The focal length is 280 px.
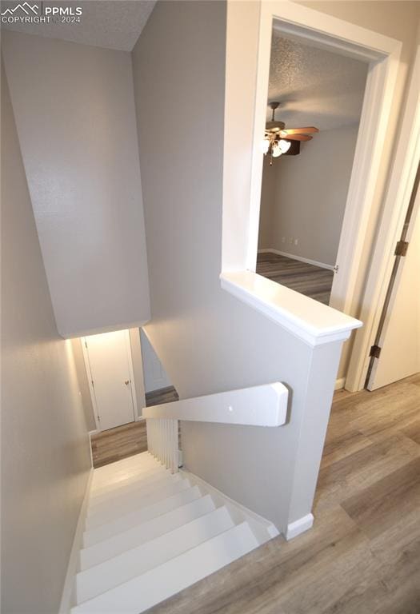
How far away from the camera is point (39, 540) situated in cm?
118

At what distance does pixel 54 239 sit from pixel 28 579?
233 centimetres

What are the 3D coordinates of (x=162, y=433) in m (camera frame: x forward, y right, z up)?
(2.80, -0.47, -1.25)

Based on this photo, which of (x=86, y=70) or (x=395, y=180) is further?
(x=86, y=70)

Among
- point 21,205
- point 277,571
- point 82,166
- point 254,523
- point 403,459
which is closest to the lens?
point 277,571

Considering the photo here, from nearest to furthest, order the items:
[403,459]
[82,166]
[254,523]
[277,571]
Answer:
[277,571], [254,523], [403,459], [82,166]

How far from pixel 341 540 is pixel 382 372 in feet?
4.14

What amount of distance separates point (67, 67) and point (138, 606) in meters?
3.31

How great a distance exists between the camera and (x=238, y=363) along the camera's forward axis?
135cm

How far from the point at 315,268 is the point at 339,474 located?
16.0 feet

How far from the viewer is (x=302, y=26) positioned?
1.17 m

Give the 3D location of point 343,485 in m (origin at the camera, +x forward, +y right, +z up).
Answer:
(1.44, 0.68, -0.91)

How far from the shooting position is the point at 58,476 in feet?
5.62

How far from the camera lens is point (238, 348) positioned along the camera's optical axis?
1320mm

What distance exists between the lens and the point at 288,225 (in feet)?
21.9

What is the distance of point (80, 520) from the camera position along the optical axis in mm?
1995

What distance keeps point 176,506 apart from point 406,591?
1.28 metres

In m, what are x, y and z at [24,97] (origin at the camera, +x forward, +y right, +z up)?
(2.16, -1.41, 1.60)

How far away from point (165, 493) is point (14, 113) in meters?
3.12

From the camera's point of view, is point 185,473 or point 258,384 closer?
point 258,384

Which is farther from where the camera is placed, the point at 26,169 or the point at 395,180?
the point at 26,169

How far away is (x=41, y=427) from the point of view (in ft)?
5.08

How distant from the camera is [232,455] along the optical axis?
1.54 meters
